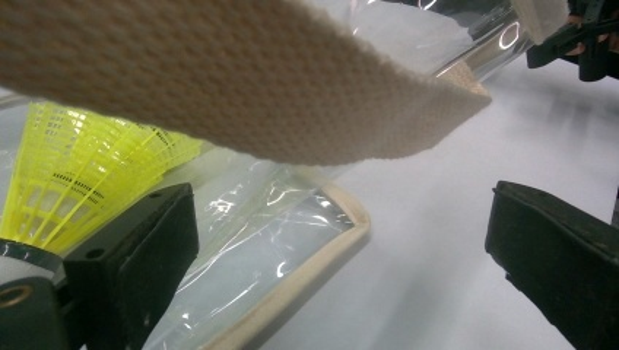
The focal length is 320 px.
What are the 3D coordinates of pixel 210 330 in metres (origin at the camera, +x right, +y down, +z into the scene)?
(-0.043, 0.067, 0.136)

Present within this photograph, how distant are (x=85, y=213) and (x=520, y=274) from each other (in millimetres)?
167

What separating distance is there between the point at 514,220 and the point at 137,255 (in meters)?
0.088

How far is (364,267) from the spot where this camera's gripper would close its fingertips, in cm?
7.5

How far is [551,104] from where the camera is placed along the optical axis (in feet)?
1.177

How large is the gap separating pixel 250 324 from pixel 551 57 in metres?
0.323

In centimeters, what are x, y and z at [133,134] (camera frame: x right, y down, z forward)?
(-9.2, -2.1, 16.4)

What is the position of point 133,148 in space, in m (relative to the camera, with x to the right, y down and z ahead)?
(-0.091, -0.014, 0.163)

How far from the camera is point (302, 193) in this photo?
0.194 metres

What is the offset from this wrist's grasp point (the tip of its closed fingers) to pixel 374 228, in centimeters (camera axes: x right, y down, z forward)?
(3.0, 2.5, 7.9)

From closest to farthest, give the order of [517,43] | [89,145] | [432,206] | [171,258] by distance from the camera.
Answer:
[171,258], [517,43], [89,145], [432,206]

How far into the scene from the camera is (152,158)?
17.3cm

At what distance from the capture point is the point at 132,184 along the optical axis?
0.532 feet

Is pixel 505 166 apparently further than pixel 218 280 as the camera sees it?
Yes

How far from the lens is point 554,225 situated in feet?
0.228

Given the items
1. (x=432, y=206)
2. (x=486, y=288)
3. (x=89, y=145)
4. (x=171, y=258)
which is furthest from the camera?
(x=432, y=206)

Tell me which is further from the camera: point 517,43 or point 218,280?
point 218,280

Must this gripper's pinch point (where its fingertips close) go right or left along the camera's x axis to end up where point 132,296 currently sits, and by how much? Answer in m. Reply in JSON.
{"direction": "left", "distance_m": 0.043}

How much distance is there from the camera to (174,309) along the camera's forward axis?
0.140m

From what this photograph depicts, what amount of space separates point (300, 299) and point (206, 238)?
0.059m

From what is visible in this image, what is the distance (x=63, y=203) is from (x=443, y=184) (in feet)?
0.740

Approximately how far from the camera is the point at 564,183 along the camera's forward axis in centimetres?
25.7

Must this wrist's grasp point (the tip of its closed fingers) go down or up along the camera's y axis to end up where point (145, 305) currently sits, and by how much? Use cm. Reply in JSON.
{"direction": "down", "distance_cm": 1.9}

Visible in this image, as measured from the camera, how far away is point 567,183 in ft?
0.843

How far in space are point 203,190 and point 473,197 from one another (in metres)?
0.185

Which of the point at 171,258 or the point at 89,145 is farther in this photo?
the point at 89,145

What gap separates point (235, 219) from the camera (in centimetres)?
17.9
